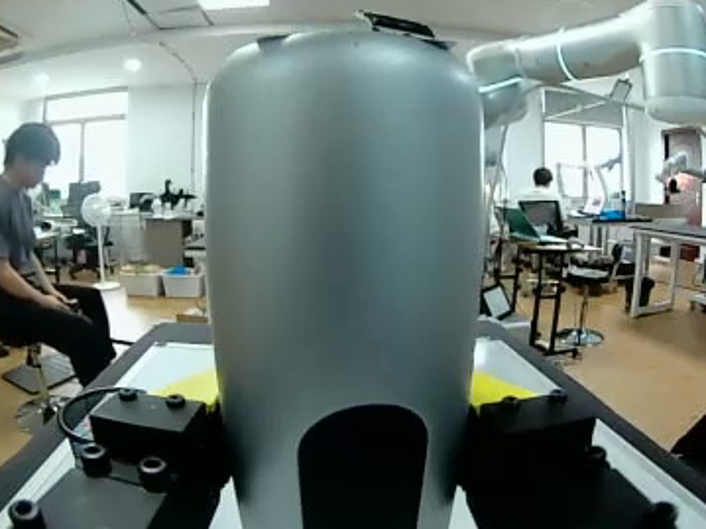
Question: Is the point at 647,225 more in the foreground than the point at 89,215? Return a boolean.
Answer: True

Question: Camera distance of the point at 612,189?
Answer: 436 cm

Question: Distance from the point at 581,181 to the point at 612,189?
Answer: 59 cm

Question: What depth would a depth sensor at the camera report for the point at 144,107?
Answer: 483 cm

